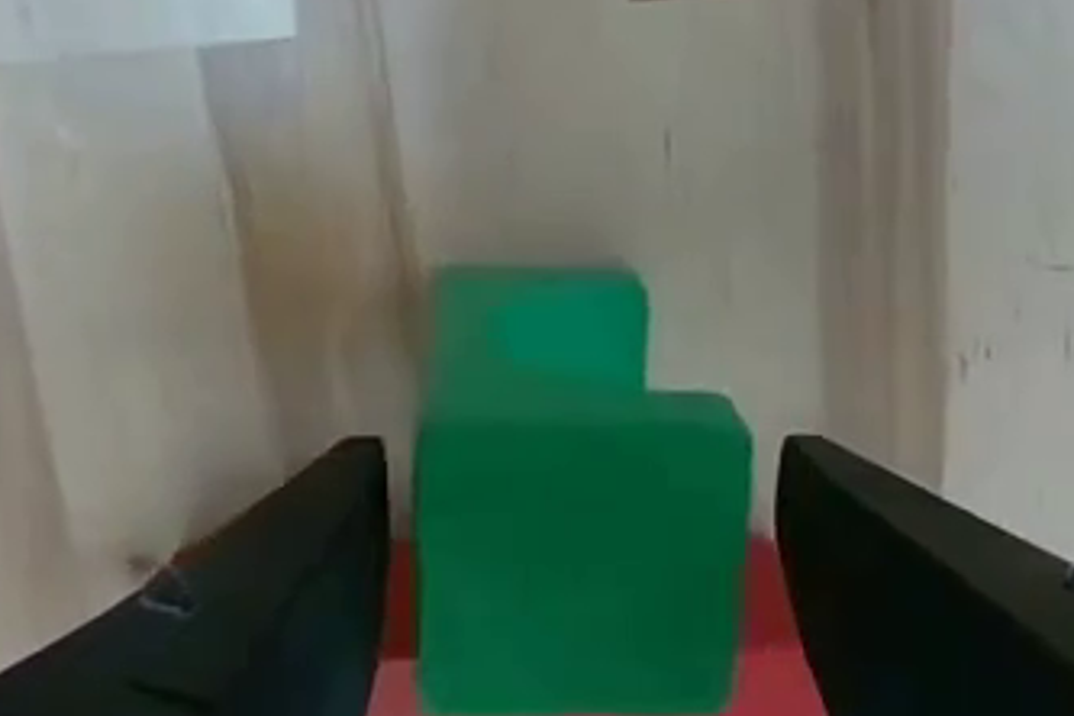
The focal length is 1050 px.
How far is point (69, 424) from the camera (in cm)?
14.8
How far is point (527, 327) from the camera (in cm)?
12.5
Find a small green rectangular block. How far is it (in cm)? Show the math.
Location: (575, 530)
Edge pixels: (420, 553), (743, 553)
Size in pixels = 743 - 420 = 323 px
Actual size: about 2.9 cm
Depth = focal length * actual size / size in pixels = 1050 * 2.9 / 323 = 9.4 cm
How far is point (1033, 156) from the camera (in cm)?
14.6
